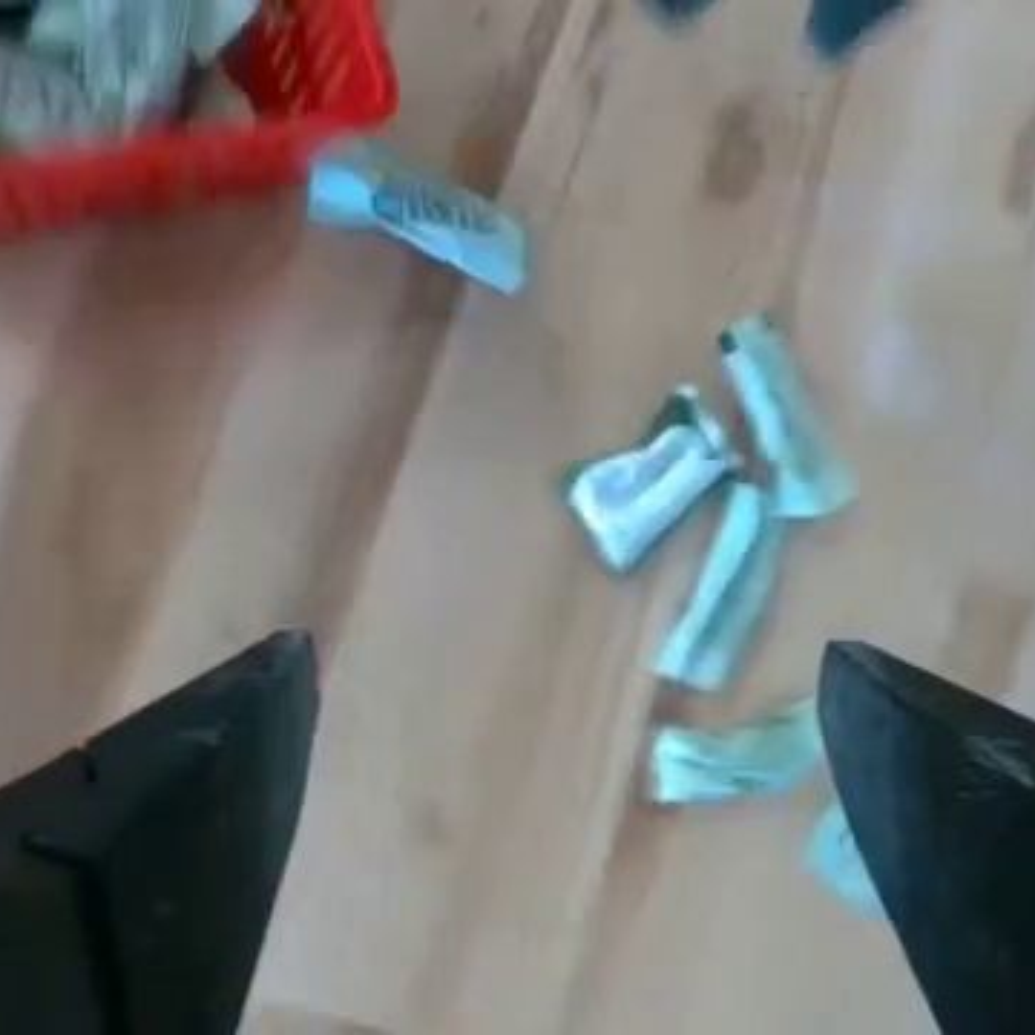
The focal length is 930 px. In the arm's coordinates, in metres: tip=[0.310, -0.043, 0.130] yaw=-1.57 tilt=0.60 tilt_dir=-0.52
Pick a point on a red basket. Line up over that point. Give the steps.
Red basket: at (309, 70)
Going straight down, the gripper lands at: (367, 687)
Gap right in the image ≈ -0.025 m
Gap up in the image ≈ 0.139 m
Image right, in the arm's axes = (cos(yaw), sin(yaw)) = (cos(-1.57), sin(-1.57)) = (0.001, -1.000)
Image up, in the arm's axes = (-sin(yaw), cos(yaw)) = (1.000, 0.001)
Move = gap right * image right + gap up * image up = -0.025 * (0.001, -1.000) + 0.139 * (1.000, 0.001) = (0.139, 0.025) m
New position = tip + move = (0.310, -0.043) + (0.139, 0.025) = (0.449, -0.018) m
Distance to move = sqrt(0.139^2 + 0.025^2) = 0.141 m
Lined up already (within 0.02 m)? 0.141 >= 0.02, so no
